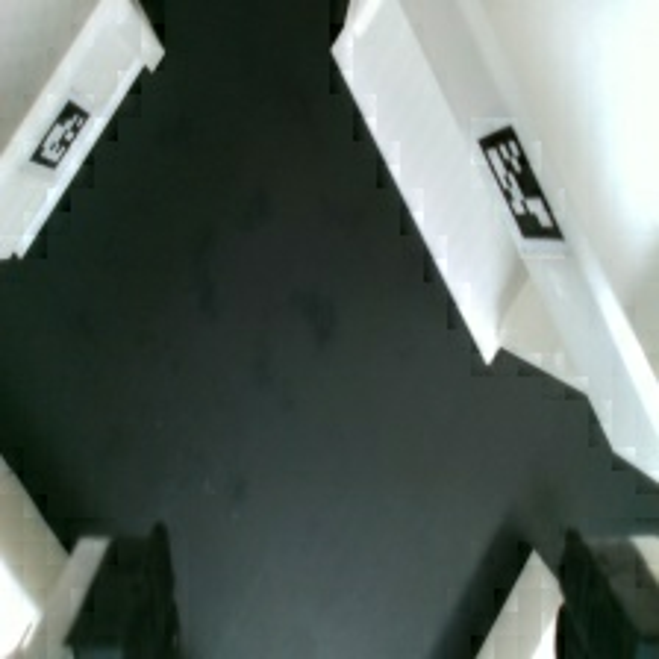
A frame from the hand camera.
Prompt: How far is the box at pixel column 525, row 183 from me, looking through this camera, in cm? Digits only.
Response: 11.1

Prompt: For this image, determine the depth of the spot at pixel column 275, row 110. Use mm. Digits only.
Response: 216

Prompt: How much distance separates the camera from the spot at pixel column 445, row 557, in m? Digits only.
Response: 0.235

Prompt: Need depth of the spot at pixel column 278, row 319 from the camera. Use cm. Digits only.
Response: 22.2

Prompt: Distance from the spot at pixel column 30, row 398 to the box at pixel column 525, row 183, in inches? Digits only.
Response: 8.5

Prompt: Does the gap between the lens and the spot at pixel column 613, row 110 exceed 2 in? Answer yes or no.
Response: Yes

